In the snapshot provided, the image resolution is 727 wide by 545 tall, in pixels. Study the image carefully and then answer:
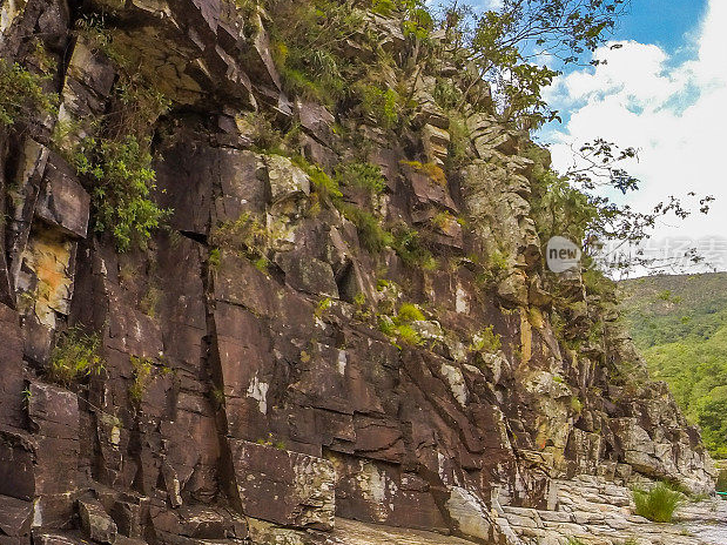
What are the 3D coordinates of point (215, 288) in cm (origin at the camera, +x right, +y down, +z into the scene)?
(-252, 27, 1131)

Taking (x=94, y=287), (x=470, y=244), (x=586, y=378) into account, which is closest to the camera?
(x=94, y=287)

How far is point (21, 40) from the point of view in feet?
29.3

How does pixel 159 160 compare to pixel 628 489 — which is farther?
pixel 628 489

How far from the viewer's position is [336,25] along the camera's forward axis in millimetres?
17202

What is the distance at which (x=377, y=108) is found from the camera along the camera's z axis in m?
18.2

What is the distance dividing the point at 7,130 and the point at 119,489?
502 centimetres

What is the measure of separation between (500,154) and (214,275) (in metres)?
13.8

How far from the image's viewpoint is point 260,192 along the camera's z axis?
1278 cm

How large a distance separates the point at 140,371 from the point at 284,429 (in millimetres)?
2630

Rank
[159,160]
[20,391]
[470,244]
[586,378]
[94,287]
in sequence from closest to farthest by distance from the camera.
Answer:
[20,391]
[94,287]
[159,160]
[470,244]
[586,378]

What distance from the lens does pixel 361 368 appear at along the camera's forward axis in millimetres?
12980

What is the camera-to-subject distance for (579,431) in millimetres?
22982

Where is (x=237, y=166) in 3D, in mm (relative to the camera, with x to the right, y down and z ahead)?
(-2427, -2053, 12790)

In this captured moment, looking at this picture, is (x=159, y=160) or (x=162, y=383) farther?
(x=159, y=160)

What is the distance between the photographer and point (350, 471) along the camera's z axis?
12192 millimetres

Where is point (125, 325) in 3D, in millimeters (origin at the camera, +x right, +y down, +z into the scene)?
(-3614, 809, 10040)

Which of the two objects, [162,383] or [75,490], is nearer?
[75,490]

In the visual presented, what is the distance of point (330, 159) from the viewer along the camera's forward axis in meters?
16.0

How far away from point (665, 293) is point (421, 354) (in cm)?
2065

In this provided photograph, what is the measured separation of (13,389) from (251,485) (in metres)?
3.90

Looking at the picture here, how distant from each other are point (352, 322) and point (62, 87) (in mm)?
6655

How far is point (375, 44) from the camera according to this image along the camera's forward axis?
62.6 ft
